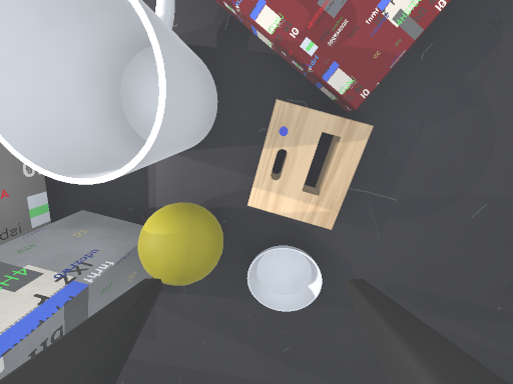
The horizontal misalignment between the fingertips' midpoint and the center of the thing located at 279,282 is 40mm.
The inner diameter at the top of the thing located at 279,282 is 55mm.
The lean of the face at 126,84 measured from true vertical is 89°.
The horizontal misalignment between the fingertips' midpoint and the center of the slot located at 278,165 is 55mm.
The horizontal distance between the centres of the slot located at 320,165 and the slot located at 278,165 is 26mm.
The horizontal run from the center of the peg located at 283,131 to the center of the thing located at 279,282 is 113mm.
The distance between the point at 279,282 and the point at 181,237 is 97mm.
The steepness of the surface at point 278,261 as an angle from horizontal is 0°.
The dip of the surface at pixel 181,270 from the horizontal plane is 23°.
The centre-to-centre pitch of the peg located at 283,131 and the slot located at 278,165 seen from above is 22mm.
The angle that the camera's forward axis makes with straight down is 17°.
